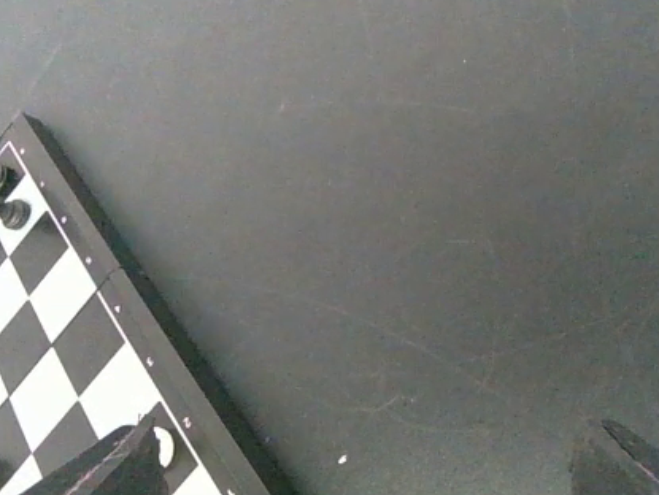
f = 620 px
pixel (215, 368) depth: 25 cm.
more distant: pixel (296, 232) or pixel (597, 413): Pixel (296, 232).
sensor-to-pixel (264, 222) distance: 26 cm.
